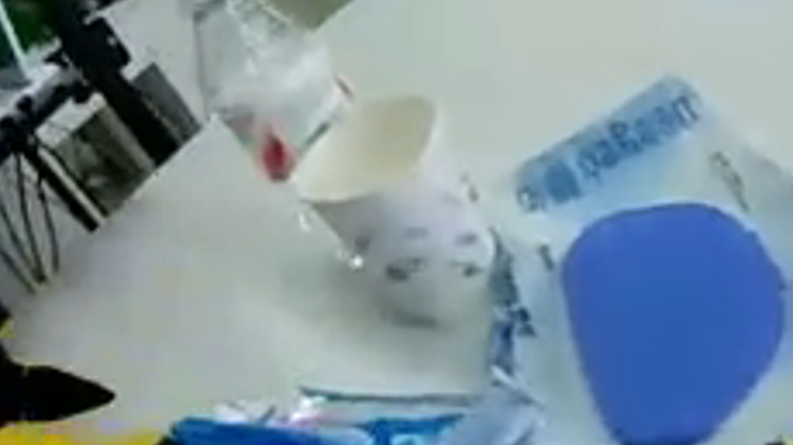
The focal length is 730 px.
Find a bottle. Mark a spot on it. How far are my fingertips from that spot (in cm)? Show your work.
Where the fingertips would meet: at (525, 430), depth ~ 12.8 cm
Bottle: at (274, 91), depth ~ 32.4 cm
Forward = object depth - fingertip depth = 32.4 - 12.8 = 19.6 cm
Right of the fingertips ~ -9.8 cm
Down from the fingertips ~ -7.4 cm
Straight-line distance = sqrt(forward**2 + right**2 + down**2) = sqrt(19.6**2 + (-9.8)**2 + (-7.4)**2) = 23.1 cm
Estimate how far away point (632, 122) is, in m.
0.32
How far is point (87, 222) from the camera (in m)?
1.58
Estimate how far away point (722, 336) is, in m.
0.22
